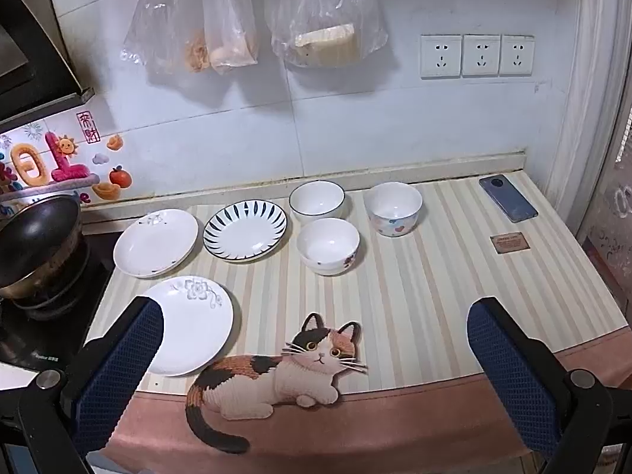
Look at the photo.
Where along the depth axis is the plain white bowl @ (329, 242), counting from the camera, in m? 0.684 meters
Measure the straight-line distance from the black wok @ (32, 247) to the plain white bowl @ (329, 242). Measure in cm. 70.1 centimeters
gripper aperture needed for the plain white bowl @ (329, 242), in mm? 111 millimeters
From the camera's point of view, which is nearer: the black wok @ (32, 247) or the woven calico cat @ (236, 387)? The woven calico cat
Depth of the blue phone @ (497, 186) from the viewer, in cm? 78.5 centimeters
